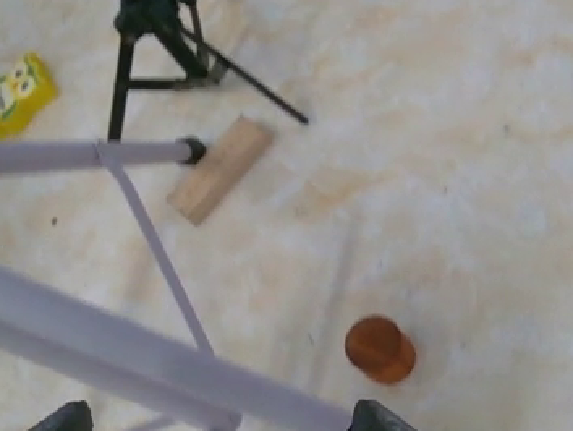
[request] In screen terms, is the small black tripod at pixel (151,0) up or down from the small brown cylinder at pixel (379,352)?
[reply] Up.
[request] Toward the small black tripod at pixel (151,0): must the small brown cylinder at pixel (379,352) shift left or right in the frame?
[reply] Left.
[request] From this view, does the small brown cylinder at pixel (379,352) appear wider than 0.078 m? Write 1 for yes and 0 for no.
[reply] 0
